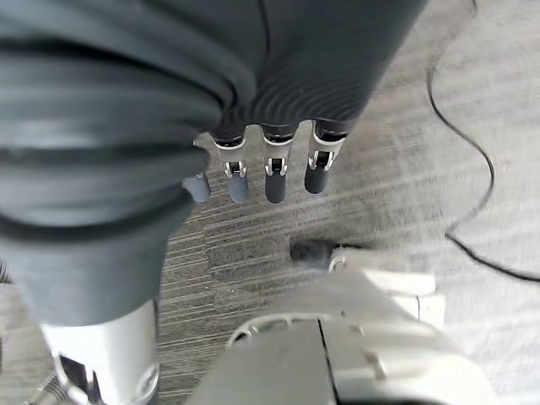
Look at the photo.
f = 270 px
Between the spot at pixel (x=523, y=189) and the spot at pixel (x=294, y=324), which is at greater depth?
spot at pixel (x=523, y=189)

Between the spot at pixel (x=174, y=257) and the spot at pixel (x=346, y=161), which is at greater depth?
spot at pixel (x=174, y=257)

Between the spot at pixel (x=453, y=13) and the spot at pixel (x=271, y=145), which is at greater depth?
spot at pixel (x=453, y=13)

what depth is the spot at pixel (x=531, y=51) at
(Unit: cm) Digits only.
54.3

